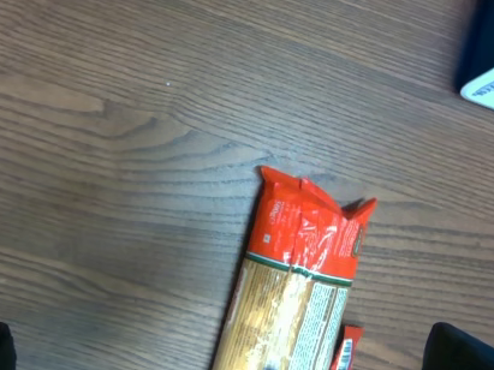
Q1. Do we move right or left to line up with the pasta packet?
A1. right

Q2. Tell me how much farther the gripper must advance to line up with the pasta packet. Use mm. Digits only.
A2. 140

